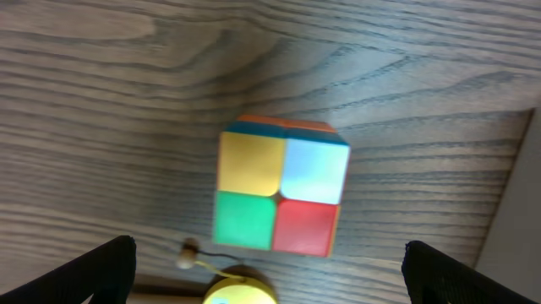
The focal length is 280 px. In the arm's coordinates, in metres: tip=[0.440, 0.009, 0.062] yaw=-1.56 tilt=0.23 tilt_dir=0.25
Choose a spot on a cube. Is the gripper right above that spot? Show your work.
Cube: pixel (284, 155)
Where the gripper would land: (272, 225)
Offset right in the image ≈ 0.004 m
Offset up in the image ≈ 0.029 m
Image right, in the arm's axes = (cos(yaw), sin(yaw)) = (cos(-1.56), sin(-1.56)) = (0.011, -1.000)
Image up, in the arm's axes = (-sin(yaw), cos(yaw)) = (1.000, 0.011)
Move = offset right * image right + offset up * image up = 0.004 * (0.011, -1.000) + 0.029 * (1.000, 0.011) = (0.029, -0.004) m
New position = tip + move = (0.440, 0.009) + (0.029, -0.004) = (0.469, 0.005) m
Length of the move = sqrt(0.029^2 + (-0.004)^2) = 0.029 m
Lined up (within 0.02 m)? 0.029 >= 0.02, so no
